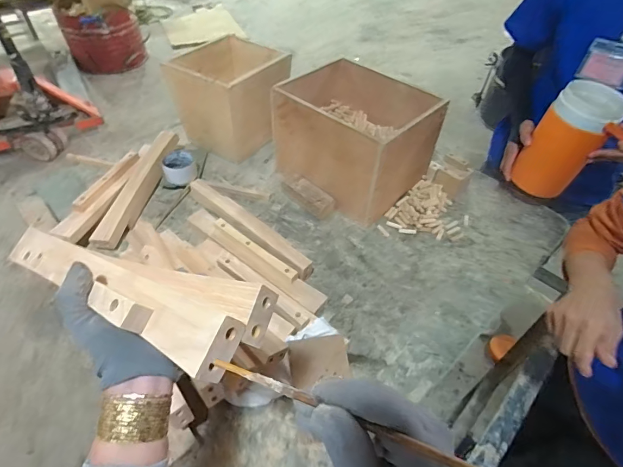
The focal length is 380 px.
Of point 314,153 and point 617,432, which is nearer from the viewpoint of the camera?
point 617,432

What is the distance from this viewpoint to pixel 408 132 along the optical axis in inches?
30.81

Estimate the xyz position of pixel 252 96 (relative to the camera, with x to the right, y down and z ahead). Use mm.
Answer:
(-148, -347, 950)

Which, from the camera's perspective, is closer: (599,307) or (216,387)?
(599,307)

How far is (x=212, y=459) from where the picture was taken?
1.834ft

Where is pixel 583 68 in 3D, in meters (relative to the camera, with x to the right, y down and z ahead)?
(0.637, -0.386, 0.880)

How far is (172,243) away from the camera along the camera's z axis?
74.6cm

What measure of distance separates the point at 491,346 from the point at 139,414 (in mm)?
1560

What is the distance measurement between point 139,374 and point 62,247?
19.8 centimetres

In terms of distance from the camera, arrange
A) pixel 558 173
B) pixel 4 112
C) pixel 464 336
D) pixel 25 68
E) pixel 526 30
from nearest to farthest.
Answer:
pixel 464 336 → pixel 558 173 → pixel 526 30 → pixel 25 68 → pixel 4 112

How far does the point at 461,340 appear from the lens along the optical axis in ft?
2.311

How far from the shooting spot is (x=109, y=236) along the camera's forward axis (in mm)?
805

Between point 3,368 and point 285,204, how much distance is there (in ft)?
4.445

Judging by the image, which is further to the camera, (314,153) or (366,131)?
(366,131)

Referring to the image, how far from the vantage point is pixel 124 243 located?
0.824 m

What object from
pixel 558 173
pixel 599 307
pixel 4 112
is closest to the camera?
pixel 599 307

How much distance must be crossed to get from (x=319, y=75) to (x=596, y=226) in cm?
70.8

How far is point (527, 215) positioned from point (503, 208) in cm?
5.9

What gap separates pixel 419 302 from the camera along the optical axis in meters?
0.763

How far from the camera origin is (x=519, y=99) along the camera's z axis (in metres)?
1.072

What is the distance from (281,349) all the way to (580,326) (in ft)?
1.341

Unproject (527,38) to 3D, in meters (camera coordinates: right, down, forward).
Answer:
(0.585, -0.529, 1.020)

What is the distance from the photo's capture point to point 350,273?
0.801 m
